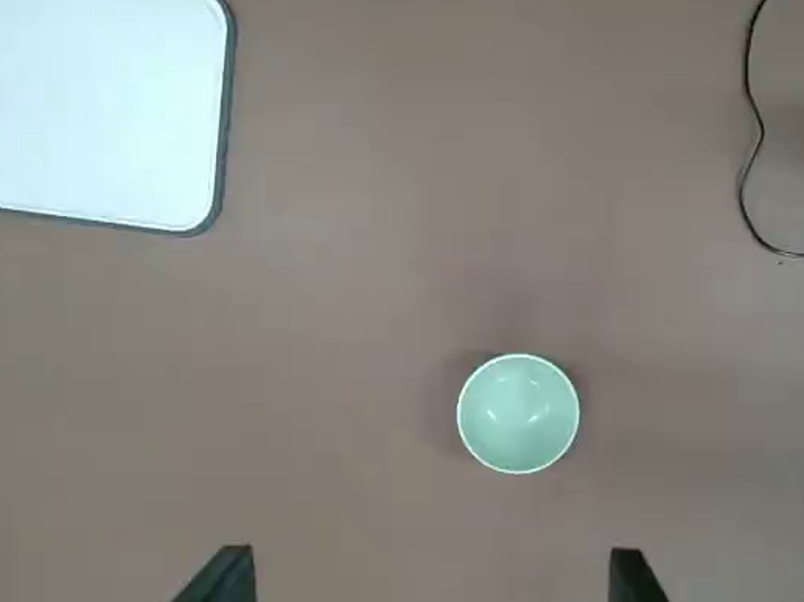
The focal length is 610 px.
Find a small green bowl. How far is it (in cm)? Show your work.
Pixel: (518, 400)
Opposite edges: (457, 413), (579, 413)
Apparent size = 579 - 457 = 122 px
True size ≈ 12.2 cm
Depth = focal length × true size / apparent size = 610 × 12.2 / 122 = 61.0 cm
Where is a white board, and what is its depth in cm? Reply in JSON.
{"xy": [100, 77], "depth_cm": 60.0}
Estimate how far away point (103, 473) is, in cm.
65.6
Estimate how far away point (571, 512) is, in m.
0.662
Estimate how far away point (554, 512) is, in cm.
66.2
